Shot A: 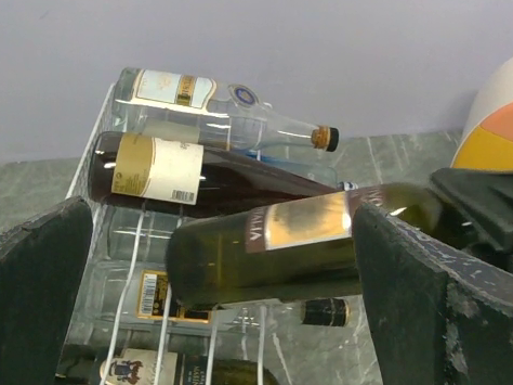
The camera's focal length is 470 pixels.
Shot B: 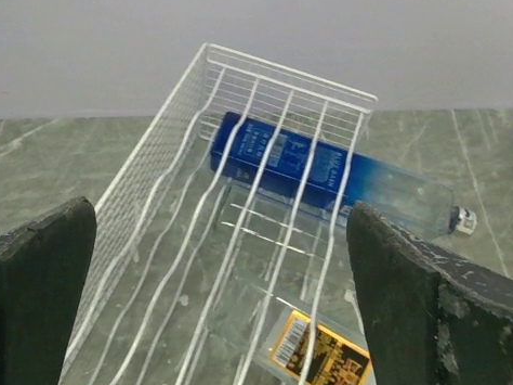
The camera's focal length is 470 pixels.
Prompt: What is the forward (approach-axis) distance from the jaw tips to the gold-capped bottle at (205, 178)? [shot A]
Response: about 187 mm

